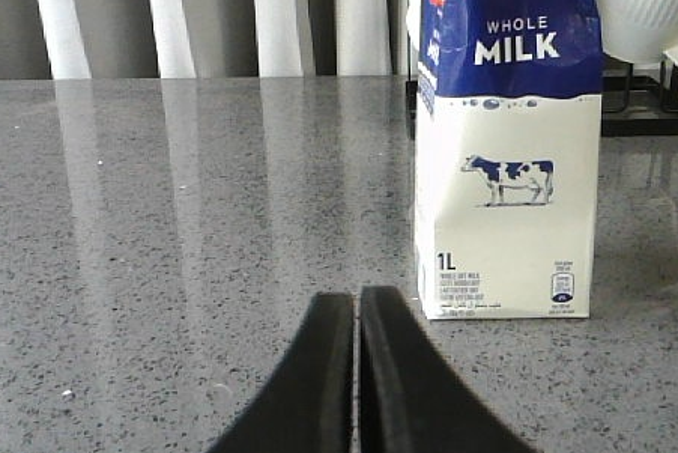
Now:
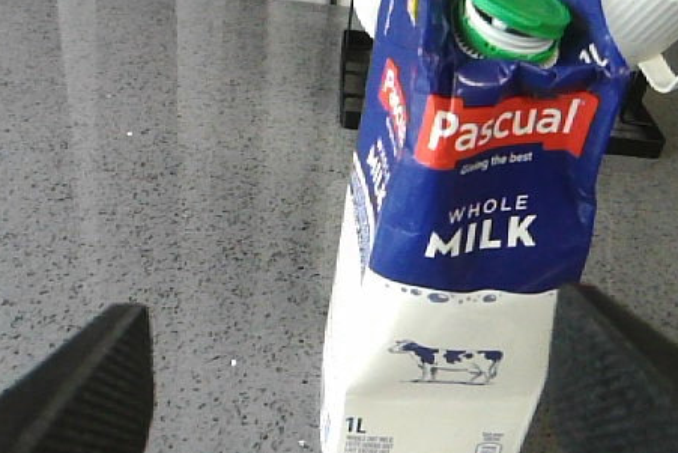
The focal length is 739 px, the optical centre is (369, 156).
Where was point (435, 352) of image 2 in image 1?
[498, 167]
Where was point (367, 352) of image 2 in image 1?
[445, 177]
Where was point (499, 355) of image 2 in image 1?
[551, 166]
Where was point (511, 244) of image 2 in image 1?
[540, 56]
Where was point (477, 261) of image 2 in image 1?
[516, 70]
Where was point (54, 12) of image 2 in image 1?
[166, 98]
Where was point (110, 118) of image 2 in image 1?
[219, 150]
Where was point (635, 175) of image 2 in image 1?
out of view
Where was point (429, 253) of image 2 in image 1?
[477, 61]
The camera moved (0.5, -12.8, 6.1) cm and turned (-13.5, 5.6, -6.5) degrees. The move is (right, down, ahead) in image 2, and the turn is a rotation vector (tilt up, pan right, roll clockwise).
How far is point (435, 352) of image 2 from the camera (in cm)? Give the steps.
In image 1: (498, 167)
Lens distortion: small
Without the rotation = (498, 167) rotated by (13.5, -5.6, 6.5) degrees = (434, 2)
Parallax in y = 2 - 352 = -350 px
Pixels from centre = 2 - 156 = -154 px
Depth = (focal length * move down - pixels from centre * move ahead) / parallax = (739 * (-12.8) - (-154) * 6.1) / (-350) = (-9459.2 - (-939.4)) / (-350) = -8519.8 / (-350) = 24.3 cm
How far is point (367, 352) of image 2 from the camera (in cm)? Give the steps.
In image 1: (445, 177)
Lens distortion: small
Without the rotation = (445, 177) rotated by (13.5, -5.6, 6.5) degrees = (380, 6)
Parallax in y = 6 - 352 = -346 px
Pixels from centre = 6 - 156 = -150 px
Depth = (focal length * move down - pixels from centre * move ahead) / parallax = (739 * (-12.8) - (-150) * 6.1) / (-346) = (-9459.2 - (-915)) / (-346) = -8544.2 / (-346) = 24.7 cm
